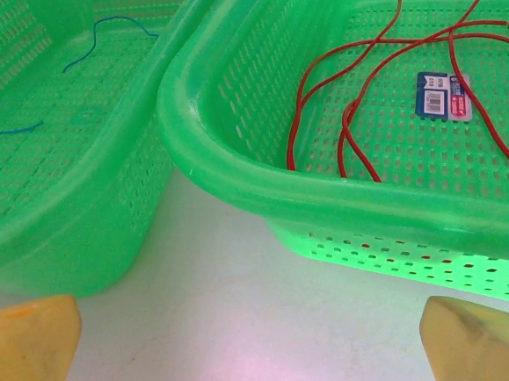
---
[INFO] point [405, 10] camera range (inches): 12.6
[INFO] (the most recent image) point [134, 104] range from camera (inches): 4.9
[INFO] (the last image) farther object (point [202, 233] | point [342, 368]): point [202, 233]
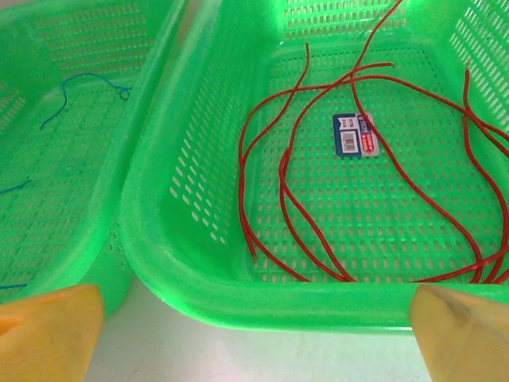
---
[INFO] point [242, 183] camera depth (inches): 10.0
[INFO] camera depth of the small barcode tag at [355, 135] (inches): 10.7
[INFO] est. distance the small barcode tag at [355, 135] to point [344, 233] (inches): 3.8
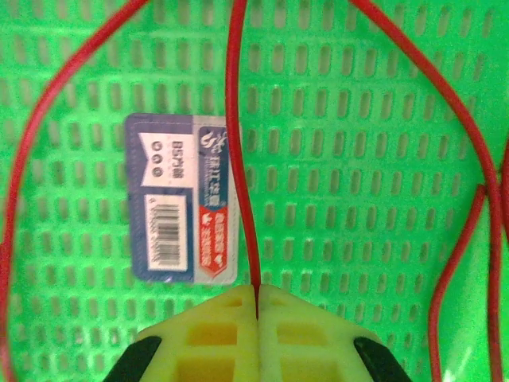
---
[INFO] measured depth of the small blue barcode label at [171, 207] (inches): 3.8
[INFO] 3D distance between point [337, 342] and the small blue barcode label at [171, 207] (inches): 2.4
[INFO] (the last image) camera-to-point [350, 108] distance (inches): 3.7
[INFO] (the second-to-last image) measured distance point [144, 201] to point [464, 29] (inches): 12.7
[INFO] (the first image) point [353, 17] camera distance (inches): 12.9
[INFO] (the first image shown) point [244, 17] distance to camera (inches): 6.7
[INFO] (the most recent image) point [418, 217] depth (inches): 4.1
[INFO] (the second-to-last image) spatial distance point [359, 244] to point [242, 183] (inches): 3.9
